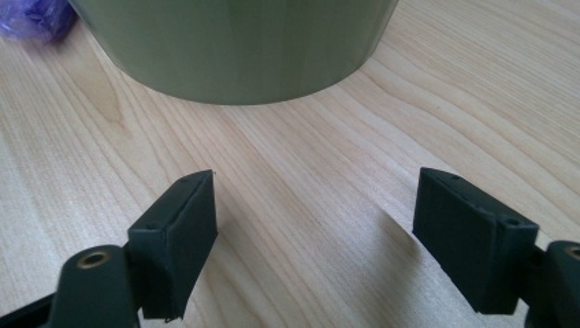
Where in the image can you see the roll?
(33,17)

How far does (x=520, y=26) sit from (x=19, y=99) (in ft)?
0.878

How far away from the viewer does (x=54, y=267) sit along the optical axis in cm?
9.5

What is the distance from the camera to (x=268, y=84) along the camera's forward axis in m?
0.124

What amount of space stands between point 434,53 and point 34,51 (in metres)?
0.205

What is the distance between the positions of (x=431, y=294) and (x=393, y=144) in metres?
0.060

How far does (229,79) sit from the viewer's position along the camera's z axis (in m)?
0.119

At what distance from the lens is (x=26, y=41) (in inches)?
5.85

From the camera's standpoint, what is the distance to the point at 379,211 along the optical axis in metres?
0.111

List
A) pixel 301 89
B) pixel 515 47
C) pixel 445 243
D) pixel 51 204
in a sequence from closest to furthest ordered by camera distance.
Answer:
pixel 445 243
pixel 51 204
pixel 301 89
pixel 515 47

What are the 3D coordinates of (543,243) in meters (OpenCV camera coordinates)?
(0.093, 0.029, 0.107)

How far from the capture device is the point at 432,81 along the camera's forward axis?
149mm

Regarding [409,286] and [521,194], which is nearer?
[409,286]

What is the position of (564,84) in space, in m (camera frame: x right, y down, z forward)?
(0.143, -0.042, 0.153)

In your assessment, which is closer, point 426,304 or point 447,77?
point 426,304

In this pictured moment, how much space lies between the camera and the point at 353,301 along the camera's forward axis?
9.4 centimetres

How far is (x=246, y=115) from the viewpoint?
5.17 inches

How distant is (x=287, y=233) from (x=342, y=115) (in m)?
0.060
